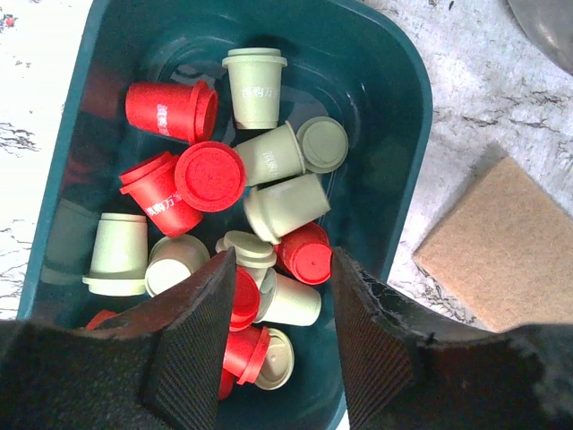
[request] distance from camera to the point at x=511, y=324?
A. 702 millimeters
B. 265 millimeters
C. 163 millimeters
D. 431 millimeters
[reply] B
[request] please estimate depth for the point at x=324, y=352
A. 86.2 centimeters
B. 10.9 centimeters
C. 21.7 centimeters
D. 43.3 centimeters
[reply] C
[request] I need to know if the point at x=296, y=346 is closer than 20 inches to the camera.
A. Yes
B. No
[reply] A
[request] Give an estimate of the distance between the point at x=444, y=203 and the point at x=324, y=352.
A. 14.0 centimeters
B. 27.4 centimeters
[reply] A
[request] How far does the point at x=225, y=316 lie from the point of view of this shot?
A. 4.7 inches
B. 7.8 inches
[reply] A
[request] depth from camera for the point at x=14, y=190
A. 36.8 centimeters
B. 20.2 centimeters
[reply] B
